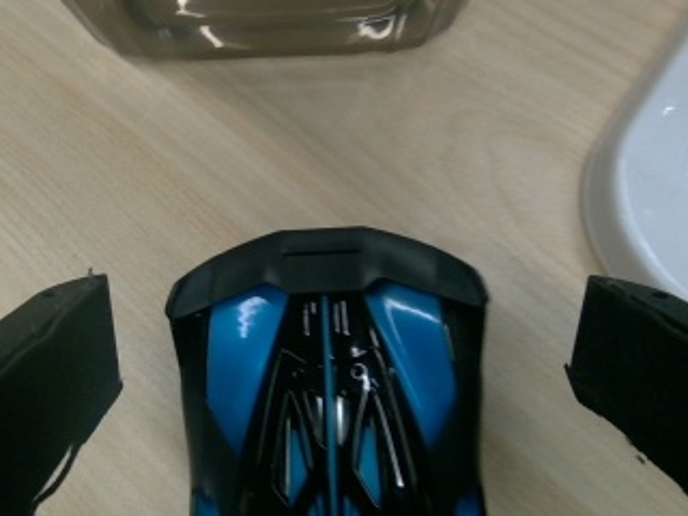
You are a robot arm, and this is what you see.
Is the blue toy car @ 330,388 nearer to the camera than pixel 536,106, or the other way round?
the blue toy car @ 330,388
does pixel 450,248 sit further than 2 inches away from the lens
yes
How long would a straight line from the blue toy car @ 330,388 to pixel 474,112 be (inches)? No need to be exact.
4 inches
